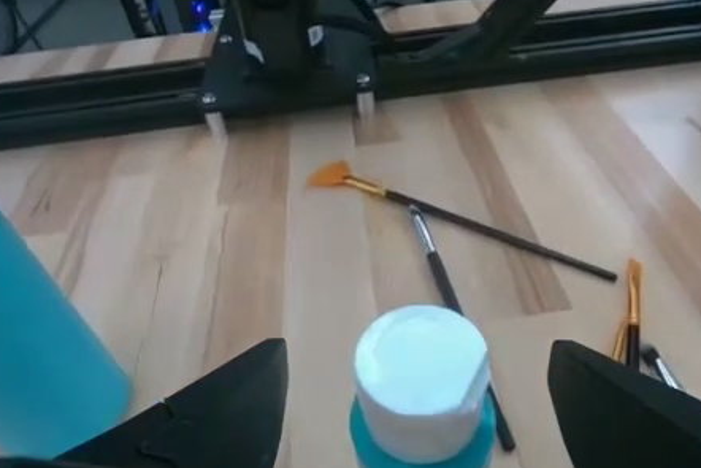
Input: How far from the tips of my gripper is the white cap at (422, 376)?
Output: 1.1 cm
